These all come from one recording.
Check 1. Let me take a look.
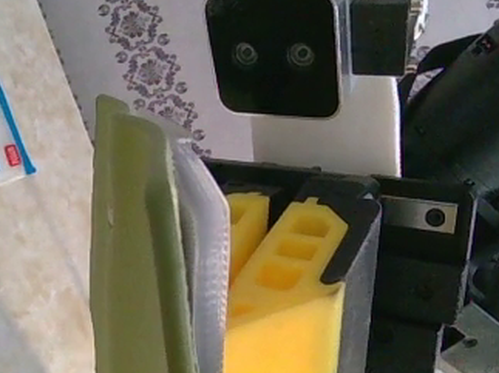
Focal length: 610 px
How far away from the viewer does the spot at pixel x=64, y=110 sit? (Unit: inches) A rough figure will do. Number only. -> 24
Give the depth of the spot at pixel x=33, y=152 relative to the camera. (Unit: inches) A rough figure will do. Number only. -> 21
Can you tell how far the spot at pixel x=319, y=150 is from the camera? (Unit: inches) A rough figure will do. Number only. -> 8
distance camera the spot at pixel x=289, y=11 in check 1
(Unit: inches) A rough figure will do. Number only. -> 7
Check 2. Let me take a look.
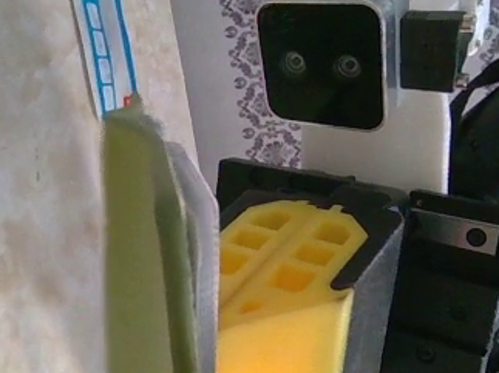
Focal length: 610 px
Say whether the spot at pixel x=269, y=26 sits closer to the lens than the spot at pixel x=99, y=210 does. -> Yep.
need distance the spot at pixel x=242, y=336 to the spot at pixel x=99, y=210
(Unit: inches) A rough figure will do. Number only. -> 11
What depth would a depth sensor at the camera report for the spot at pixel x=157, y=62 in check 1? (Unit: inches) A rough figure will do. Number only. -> 28
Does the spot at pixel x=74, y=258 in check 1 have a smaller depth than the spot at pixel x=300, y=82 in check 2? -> Nope.
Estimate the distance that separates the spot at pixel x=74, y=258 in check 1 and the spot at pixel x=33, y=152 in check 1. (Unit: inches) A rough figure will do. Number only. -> 4
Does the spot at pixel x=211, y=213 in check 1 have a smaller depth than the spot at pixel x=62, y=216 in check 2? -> Yep.
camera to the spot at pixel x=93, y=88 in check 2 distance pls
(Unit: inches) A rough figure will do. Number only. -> 17
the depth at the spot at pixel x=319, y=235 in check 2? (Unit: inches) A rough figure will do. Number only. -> 7
